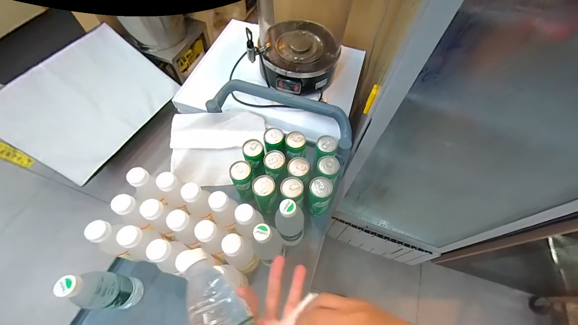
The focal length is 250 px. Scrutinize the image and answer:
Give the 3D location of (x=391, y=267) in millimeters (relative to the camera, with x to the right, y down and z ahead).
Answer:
(594, 606, 1425)

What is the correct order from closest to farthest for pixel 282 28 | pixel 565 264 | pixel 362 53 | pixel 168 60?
1. pixel 282 28
2. pixel 362 53
3. pixel 565 264
4. pixel 168 60

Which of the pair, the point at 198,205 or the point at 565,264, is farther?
the point at 565,264

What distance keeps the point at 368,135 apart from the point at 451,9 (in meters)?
0.344

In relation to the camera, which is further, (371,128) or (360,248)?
(360,248)

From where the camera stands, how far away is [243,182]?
0.630 m

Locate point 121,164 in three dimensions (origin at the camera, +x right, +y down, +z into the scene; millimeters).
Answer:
(-1103, 13, 1621)

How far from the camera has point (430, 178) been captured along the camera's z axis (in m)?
0.938

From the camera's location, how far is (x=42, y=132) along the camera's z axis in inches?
53.28

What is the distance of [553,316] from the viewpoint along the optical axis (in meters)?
1.279

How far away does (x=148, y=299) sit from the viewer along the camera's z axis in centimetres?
59.6

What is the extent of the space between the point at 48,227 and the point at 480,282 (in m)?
2.445

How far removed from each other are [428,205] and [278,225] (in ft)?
2.462

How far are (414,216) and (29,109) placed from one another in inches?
80.01

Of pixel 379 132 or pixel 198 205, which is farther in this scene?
pixel 379 132

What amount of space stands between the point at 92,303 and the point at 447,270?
1.586m

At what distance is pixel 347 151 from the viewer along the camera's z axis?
73.6 centimetres

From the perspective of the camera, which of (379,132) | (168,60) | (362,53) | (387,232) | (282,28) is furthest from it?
(168,60)

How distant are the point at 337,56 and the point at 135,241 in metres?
0.807

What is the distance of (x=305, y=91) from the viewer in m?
0.908

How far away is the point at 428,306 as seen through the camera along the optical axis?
51.91 inches

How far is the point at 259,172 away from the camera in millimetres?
691

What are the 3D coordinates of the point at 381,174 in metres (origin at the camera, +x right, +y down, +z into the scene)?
(0.338, 0.045, 0.902)
